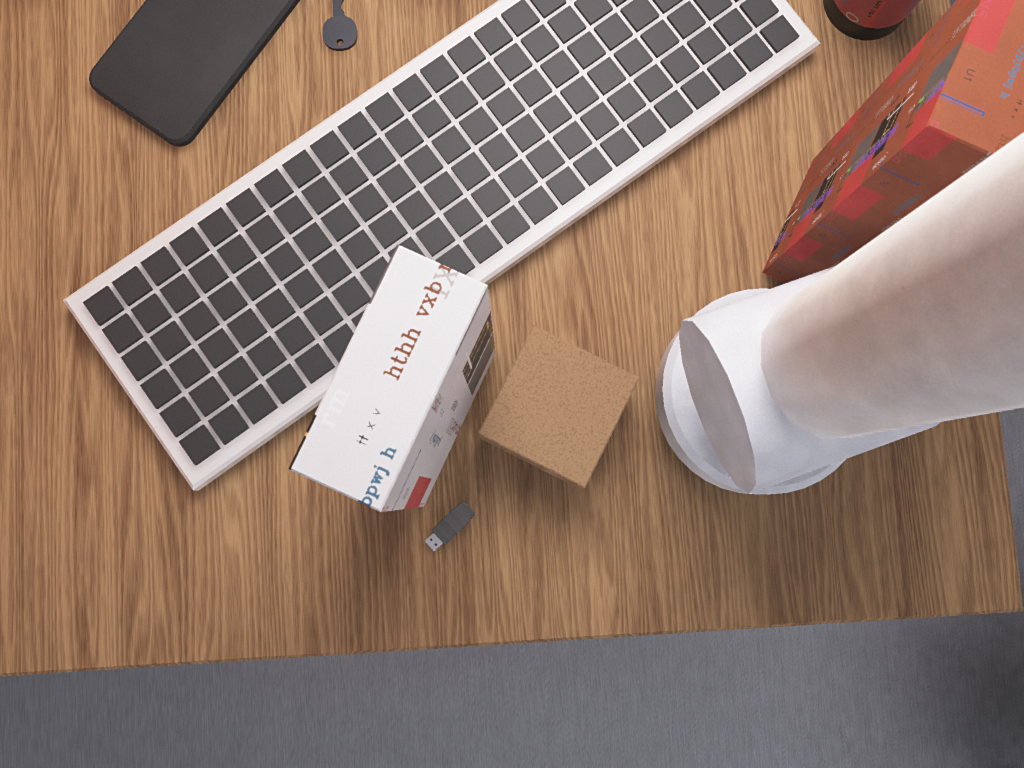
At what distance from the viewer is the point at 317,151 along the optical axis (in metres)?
0.539

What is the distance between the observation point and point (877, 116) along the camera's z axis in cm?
42.5

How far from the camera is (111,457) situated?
1.761ft

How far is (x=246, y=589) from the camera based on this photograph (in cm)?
52.8

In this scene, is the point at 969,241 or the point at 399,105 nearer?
the point at 969,241

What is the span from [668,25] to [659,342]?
0.599 ft

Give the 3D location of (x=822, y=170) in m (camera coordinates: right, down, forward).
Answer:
(0.163, -0.112, 0.504)

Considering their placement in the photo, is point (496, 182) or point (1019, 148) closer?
point (1019, 148)

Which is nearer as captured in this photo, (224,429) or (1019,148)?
(1019,148)

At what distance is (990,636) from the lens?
1410mm

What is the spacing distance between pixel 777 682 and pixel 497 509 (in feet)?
3.355

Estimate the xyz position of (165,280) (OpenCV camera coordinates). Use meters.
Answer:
(-0.192, -0.057, 0.533)

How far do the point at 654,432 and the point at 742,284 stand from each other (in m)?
0.099

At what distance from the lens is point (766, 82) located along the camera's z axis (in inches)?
21.69

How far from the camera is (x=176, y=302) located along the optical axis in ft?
1.737

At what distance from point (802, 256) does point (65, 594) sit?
0.437 meters

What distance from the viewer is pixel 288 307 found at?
52.9 centimetres

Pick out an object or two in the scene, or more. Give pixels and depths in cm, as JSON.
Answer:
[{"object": "box", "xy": [401, 386], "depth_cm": 36.2}, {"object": "plug", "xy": [450, 525], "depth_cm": 52.7}]
